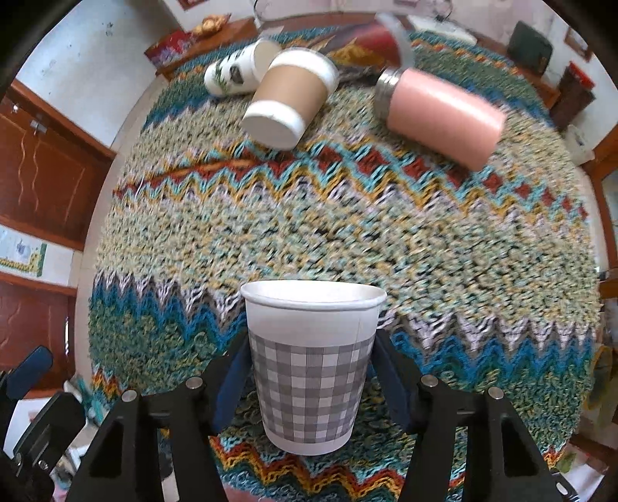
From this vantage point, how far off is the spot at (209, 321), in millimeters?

approx. 192 mm

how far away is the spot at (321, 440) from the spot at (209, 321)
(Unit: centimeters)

approx. 14.1 cm

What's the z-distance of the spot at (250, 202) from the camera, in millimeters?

approx. 202 mm

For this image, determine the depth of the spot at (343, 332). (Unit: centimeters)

approx. 8.5 cm

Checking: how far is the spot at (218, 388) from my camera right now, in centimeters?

approx. 7.4 cm

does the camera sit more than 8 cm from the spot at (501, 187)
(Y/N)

Y

